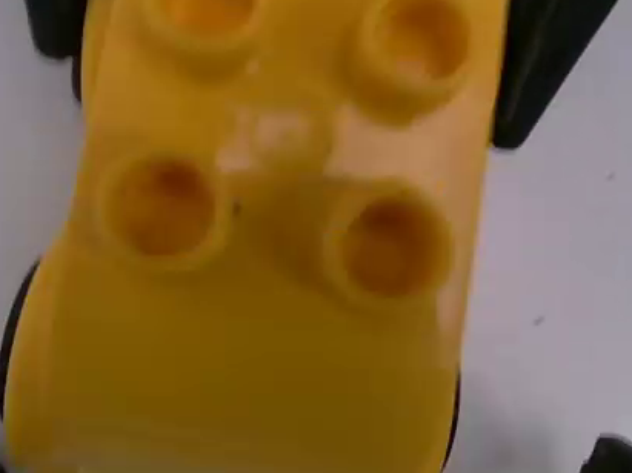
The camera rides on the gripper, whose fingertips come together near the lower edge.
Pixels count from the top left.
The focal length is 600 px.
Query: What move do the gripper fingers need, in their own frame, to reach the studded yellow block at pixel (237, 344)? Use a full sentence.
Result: For the tool tip to get to the studded yellow block, move it 0.5 centimeters to the left, 4.1 centimeters up and 2.4 centimeters back.
